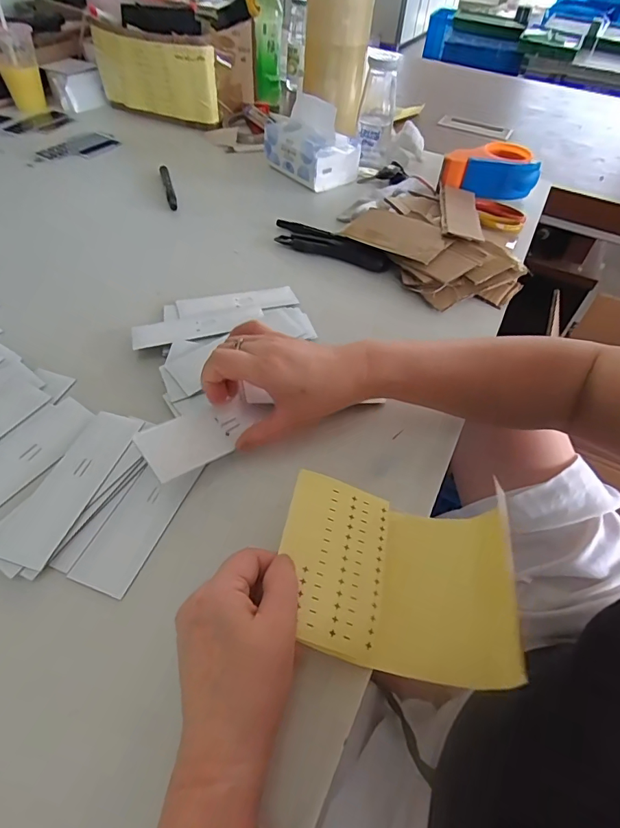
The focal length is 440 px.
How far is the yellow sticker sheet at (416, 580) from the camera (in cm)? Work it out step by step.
Endpoints: (278, 551), (512, 551)
Physical span ≈ 16.0 cm
Span in the image = 512 − 278 = 234 px
Distance from the camera = focal length × physical span / span in the image = 440 × 16.0 / 234 = 30.1 cm
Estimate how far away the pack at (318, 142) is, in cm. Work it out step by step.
Endpoints: (279, 117), (344, 185)
Physical span ≈ 15.5 cm
Span in the image = √((344 − 279)² + (185 − 117)²) = 94 px
Distance from the camera = focal length × physical span / span in the image = 440 × 15.5 / 94 = 72.6 cm
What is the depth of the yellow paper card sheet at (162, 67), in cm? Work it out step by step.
Endpoints: (93, 21), (217, 124)
Physical span ≈ 30.2 cm
Span in the image = √((217 − 93)² + (124 − 21)²) = 161 px
Distance from the camera = focal length × physical span / span in the image = 440 × 30.2 / 161 = 82.5 cm
